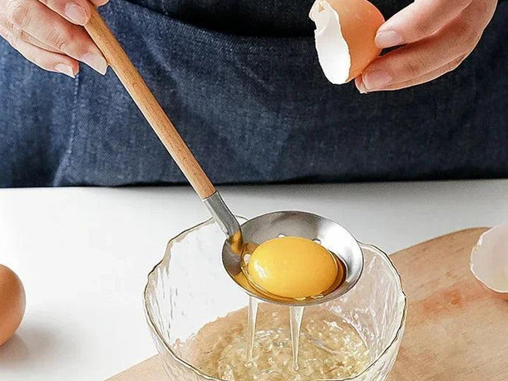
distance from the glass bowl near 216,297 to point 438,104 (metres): 0.215
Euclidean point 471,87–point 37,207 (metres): 0.291
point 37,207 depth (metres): 0.847
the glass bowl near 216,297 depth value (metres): 0.773
